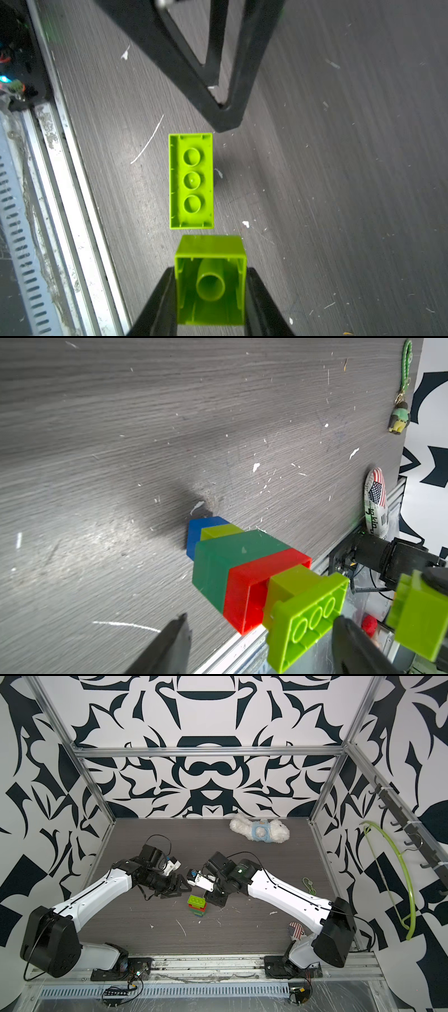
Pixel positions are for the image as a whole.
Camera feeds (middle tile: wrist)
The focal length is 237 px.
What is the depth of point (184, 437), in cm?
18.5
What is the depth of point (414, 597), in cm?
12.1
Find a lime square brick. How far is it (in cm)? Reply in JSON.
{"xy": [421, 622], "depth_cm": 12.1}
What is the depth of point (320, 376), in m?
0.284
